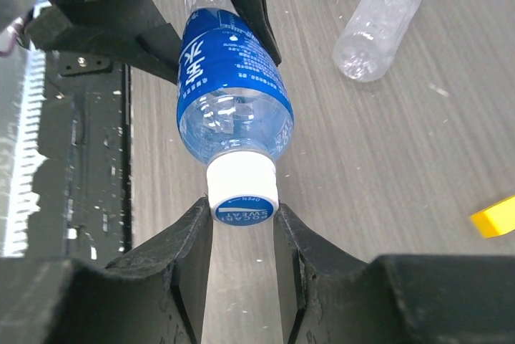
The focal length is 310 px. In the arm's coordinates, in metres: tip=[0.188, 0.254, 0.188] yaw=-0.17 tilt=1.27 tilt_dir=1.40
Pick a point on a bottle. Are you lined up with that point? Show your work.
Bottle: pixel (233, 112)
Spot straight below the gripper: (242, 207)
Gap right in the picture ≈ -0.004 m
Gap up in the picture ≈ 0.035 m
Picture right, in the arm's axes = (cos(yaw), sin(yaw)) = (cos(-0.17), sin(-0.17)) = (0.986, -0.169)
Picture up, in the arm's axes = (-sin(yaw), cos(yaw)) = (0.169, 0.986)
Move = gap right × picture right + gap up × picture up = -0.004 × (0.986, -0.169) + 0.035 × (0.169, 0.986) = (0.002, 0.035) m
New position = tip + move = (0.188, 0.254) + (0.002, 0.035) = (0.190, 0.289) m
Distance to move = √(0.002² + 0.035²) = 0.035 m
Lined up (within 0.02 m)? 0.035 ≥ 0.02, so no
